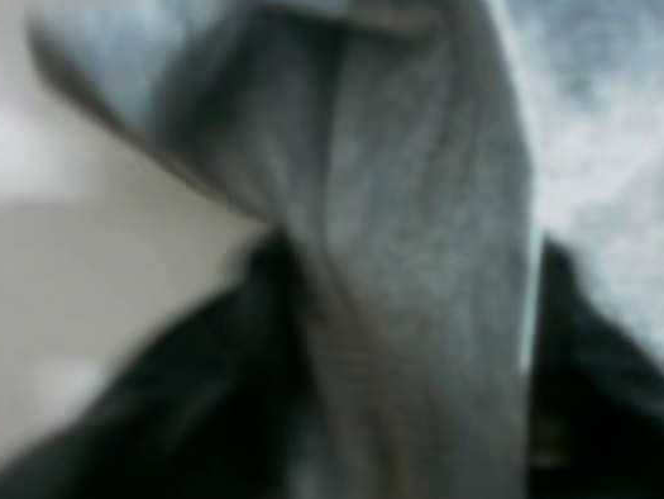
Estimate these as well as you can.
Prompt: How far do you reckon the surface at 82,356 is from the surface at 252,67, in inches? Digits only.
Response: 2.3

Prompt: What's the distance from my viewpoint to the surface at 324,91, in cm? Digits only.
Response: 11.0

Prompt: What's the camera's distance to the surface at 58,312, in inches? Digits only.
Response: 5.0

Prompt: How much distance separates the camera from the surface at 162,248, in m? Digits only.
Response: 0.124

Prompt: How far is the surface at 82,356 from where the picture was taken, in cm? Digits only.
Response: 12.7

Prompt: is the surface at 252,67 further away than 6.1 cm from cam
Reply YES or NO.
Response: YES

